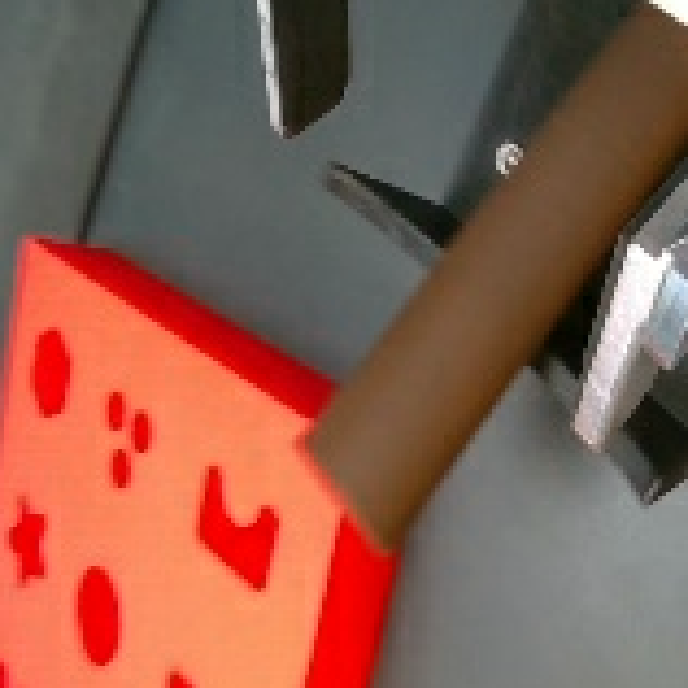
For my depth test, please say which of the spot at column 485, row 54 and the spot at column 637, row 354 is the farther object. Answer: The spot at column 485, row 54.
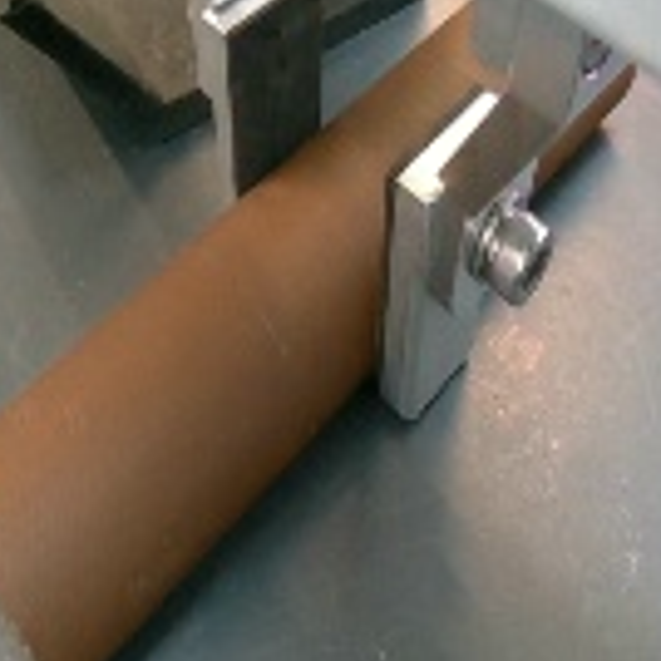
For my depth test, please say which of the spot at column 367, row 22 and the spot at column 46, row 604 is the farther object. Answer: The spot at column 367, row 22.
